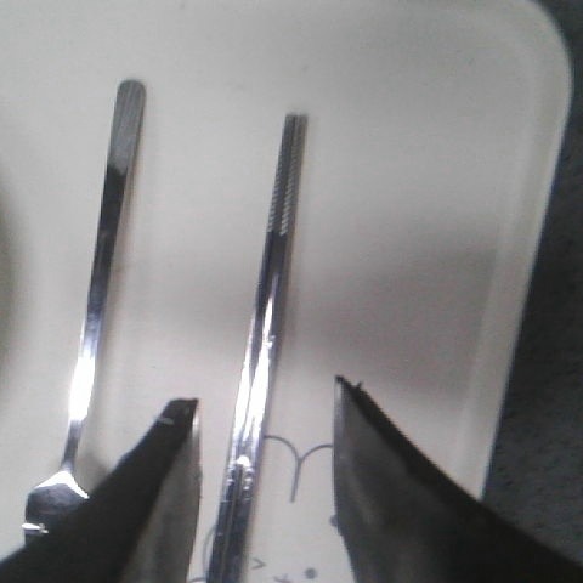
What horizontal-and-vertical displacement aligns the gripper with the silver metal fork at (58, 494) (centimeters)? Round it. Write numbers in words.
Answer:
Left by seven centimetres, down by eight centimetres
Moving forward 4 centimetres along where it's aimed, does the hand stay short of the silver metal fork at (58, 494)? True or false?
Answer:
True
